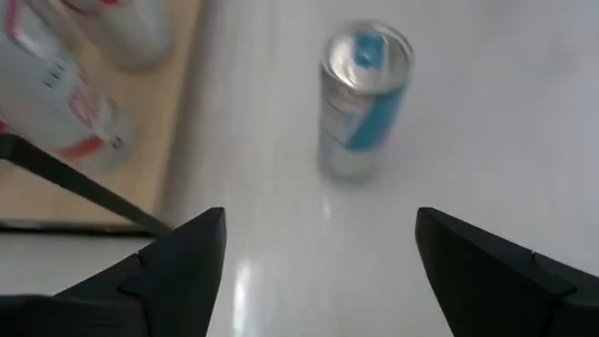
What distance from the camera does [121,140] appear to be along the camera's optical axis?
0.897 ft

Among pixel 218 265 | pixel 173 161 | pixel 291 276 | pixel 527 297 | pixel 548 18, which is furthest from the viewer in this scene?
pixel 548 18

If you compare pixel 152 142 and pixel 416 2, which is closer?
pixel 152 142

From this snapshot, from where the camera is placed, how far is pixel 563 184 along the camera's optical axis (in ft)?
1.064

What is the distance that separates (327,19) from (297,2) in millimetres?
43

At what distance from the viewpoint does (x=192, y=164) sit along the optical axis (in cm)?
33.9

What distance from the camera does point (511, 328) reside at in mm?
69

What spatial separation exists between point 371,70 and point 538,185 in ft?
0.714

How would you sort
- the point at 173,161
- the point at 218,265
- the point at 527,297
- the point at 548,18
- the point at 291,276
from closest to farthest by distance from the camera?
the point at 527,297 → the point at 218,265 → the point at 291,276 → the point at 173,161 → the point at 548,18

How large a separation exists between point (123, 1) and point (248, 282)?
224 mm

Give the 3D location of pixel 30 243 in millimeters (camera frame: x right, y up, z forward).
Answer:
(-232, -64, 304)

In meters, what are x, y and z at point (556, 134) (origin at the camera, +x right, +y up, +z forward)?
(0.238, 0.032, 0.341)

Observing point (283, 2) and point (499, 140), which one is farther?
point (283, 2)

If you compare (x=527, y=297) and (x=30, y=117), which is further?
(x=30, y=117)

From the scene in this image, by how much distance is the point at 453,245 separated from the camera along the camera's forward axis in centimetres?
8.7

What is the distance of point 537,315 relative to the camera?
6.3cm

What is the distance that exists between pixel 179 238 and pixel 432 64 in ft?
1.181

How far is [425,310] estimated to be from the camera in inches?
10.15

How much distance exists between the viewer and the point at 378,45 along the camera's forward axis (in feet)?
0.691

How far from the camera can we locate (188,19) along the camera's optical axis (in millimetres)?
343

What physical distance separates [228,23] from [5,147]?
0.308 meters

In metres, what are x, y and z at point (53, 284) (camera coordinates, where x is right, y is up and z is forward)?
(-0.201, -0.095, 0.290)

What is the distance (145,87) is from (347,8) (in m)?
0.239
